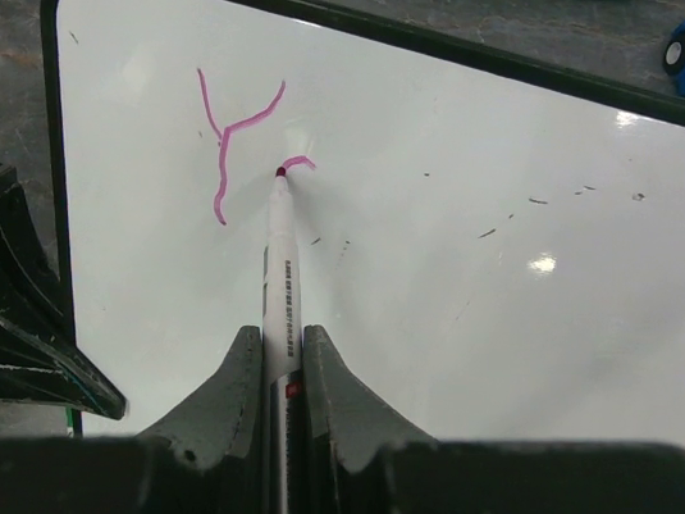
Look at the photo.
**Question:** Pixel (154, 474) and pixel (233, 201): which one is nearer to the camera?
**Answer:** Pixel (154, 474), it seems.

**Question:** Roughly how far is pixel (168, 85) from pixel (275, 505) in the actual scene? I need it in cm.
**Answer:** Straight line: 13.9 centimeters.

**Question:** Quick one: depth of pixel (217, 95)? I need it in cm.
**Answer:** Depth: 17.6 centimeters.

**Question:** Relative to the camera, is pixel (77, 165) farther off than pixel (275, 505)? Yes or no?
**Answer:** Yes

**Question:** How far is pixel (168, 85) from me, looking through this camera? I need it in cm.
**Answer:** 17.7 centimeters or so.

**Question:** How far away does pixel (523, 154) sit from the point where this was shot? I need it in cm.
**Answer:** Pixel (523, 154) sits about 16.7 centimeters away.

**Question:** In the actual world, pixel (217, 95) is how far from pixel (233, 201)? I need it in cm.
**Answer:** Just about 3.7 centimeters.

